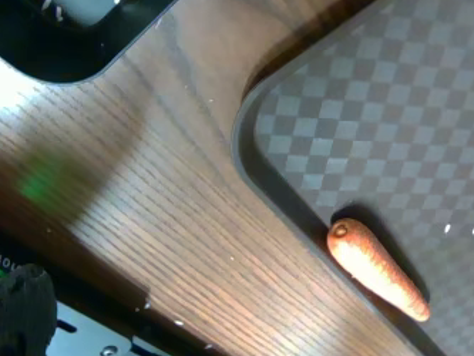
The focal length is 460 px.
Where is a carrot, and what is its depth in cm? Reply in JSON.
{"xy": [357, 251], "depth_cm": 28.6}
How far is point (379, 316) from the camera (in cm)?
35.2
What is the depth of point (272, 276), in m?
0.322
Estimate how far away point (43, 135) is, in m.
0.240
